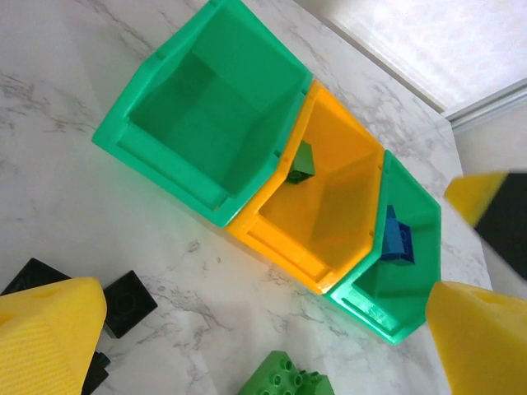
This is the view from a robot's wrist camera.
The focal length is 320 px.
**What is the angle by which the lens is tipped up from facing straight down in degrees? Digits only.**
42

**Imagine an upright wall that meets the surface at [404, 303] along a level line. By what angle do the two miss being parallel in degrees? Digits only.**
5

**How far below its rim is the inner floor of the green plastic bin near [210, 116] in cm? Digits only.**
7.7

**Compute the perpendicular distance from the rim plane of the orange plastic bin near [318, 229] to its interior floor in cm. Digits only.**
7.7

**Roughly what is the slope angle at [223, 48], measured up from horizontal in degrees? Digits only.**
88

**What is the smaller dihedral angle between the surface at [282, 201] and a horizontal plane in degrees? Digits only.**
0

